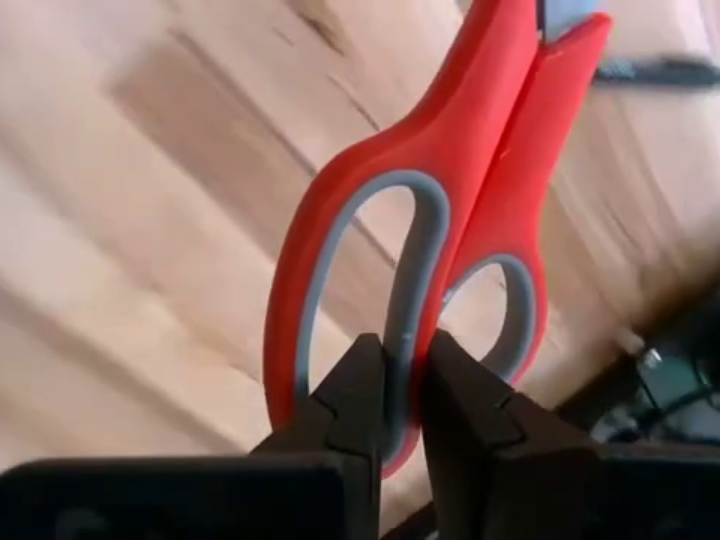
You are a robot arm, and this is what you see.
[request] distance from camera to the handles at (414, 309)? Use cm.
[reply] The handles at (414, 309) sits about 8.9 cm away.
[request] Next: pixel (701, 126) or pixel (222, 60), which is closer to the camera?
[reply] It's pixel (222, 60).
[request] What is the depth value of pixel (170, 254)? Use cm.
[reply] About 21.2 cm.
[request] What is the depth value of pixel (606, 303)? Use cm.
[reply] About 30.0 cm.
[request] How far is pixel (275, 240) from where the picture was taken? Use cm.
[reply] Looks like 22.3 cm.
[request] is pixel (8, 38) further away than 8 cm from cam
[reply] yes
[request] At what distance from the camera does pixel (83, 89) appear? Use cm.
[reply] 17.7 cm from the camera.
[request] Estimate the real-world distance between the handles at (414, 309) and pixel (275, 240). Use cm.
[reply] About 14.4 cm.
